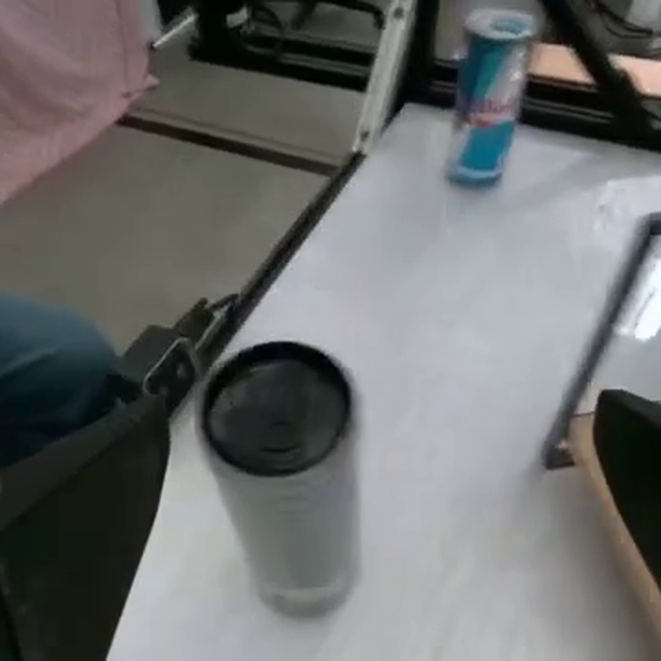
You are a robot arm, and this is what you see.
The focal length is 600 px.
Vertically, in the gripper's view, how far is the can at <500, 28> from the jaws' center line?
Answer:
Up: 4.3 inches.
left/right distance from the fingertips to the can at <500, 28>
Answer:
Right: 4.7 inches.
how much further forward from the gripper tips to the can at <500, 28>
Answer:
Approximately 15.4 inches.
